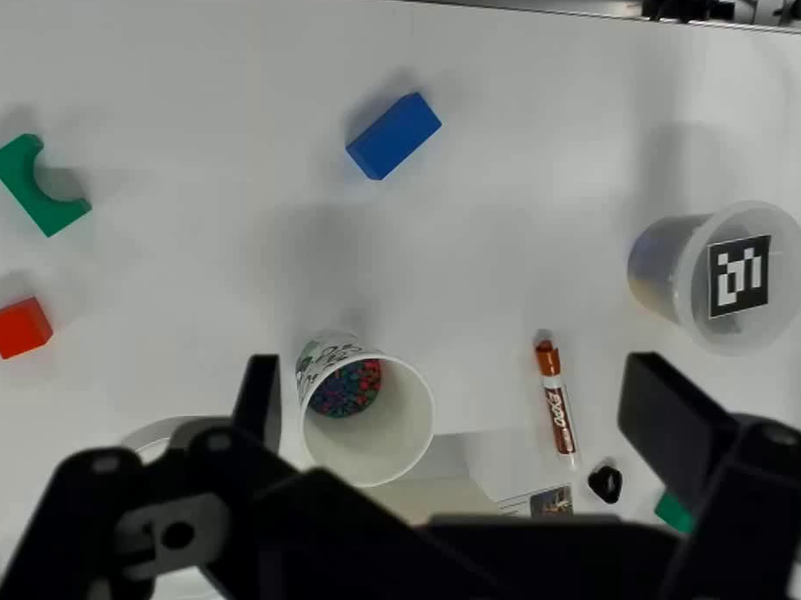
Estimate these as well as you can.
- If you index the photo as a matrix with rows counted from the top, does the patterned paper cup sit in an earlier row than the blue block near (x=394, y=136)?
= no
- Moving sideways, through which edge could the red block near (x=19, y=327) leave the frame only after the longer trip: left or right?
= right
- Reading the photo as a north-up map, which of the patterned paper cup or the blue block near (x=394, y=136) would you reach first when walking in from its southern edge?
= the patterned paper cup
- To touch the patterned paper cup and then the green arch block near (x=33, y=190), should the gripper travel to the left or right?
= left
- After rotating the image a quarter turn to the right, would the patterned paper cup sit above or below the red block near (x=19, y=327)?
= below
